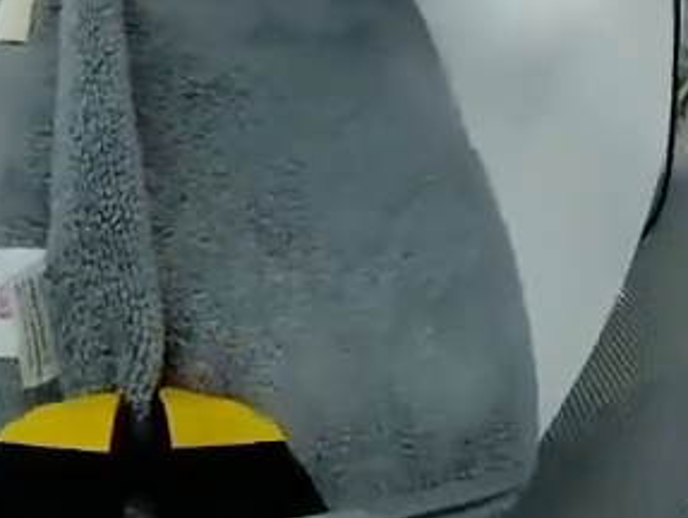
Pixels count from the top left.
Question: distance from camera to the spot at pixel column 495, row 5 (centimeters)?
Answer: roughly 29.1 centimeters

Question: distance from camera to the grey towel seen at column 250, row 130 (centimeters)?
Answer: roughly 16.1 centimeters

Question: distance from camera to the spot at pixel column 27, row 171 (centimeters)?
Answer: roughly 12.9 centimeters

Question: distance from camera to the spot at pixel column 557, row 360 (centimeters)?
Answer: roughly 20.2 centimeters

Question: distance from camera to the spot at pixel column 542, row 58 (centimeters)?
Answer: roughly 28.9 centimeters

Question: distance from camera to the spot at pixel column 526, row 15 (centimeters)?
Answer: roughly 30.5 centimeters

